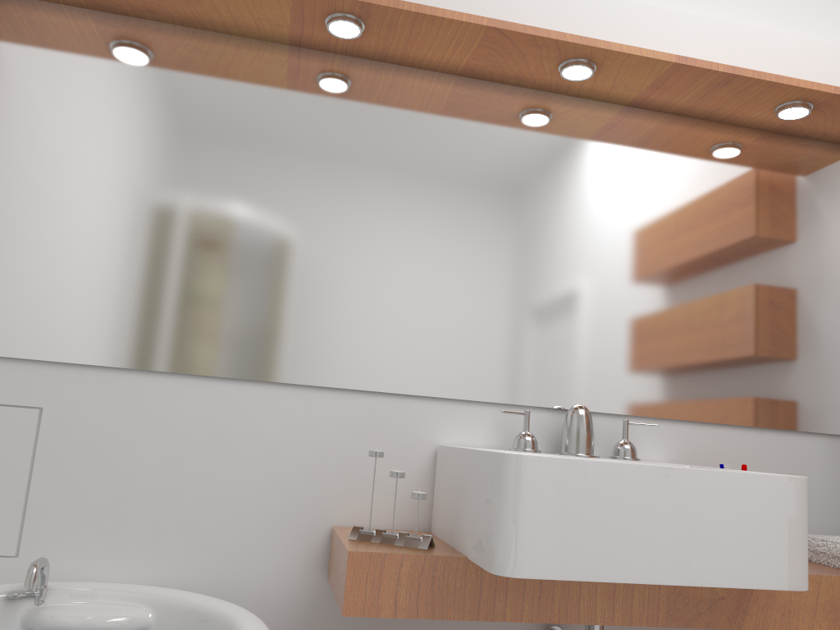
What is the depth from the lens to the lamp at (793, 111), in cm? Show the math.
Edge pixels: (774, 111), (813, 107)
True size parallel to the image plane ≈ 10.8 cm
Size in the image = √((813 - 774)² + (111 - 107)²) = 39 px
Focal length ≈ 730 px
Distance = focal length × true size / size in the image = 730 × 10.8 / 39 = 202.2 cm
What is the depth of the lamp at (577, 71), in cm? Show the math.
Edge pixels: (558, 69), (595, 69)
True size parallel to the image plane ≈ 9.8 cm
Size in the image = 595 - 558 = 37 px
Distance = focal length × true size / size in the image = 730 × 9.8 / 37 = 193.4 cm
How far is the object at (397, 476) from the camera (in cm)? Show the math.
Edge pixels: (381, 451), (381, 543)
True size parallel to the image plane ≈ 20.2 cm
Size in the image = 543 - 451 = 92 px
Distance = focal length × true size / size in the image = 730 × 20.2 / 92 = 160.3 cm
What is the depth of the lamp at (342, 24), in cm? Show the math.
Edge pixels: (325, 22), (364, 28)
True size parallel to the image plane ≈ 9.9 cm
Size in the image = √((364 - 325)² + (28 - 22)²) = 39 px
Distance = focal length × true size / size in the image = 730 × 9.9 / 39 = 185.3 cm
